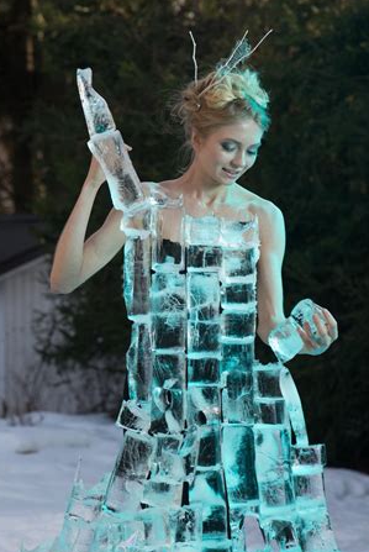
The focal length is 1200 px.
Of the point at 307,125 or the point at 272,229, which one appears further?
the point at 307,125

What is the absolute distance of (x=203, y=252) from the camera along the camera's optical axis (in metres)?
3.41

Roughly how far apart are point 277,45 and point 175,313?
3602mm

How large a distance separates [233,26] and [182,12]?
0.49m

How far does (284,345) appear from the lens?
3.38m

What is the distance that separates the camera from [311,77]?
6424 millimetres

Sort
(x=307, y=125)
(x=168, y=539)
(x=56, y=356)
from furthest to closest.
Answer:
(x=56, y=356), (x=307, y=125), (x=168, y=539)

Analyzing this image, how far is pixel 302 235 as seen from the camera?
657 cm

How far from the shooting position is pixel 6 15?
12537 millimetres

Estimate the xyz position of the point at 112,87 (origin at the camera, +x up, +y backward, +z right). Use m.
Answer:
(1.16, -7.34, -0.44)

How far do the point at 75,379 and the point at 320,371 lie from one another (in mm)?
2799

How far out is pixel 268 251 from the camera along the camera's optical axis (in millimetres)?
3525

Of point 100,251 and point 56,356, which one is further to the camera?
point 56,356

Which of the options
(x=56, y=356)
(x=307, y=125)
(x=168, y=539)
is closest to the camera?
(x=168, y=539)

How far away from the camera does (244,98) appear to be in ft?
11.1

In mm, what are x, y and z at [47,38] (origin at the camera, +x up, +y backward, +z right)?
(1538, -7735, -890)

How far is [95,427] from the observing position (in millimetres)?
7474

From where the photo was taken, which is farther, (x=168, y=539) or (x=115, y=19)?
(x=115, y=19)

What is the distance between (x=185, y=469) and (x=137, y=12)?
4.70 metres

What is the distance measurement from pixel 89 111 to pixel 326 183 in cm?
326

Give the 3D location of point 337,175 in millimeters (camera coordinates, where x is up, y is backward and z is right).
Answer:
(536, -6431, 821)

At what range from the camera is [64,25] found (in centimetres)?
750

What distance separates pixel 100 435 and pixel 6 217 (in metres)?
3.47
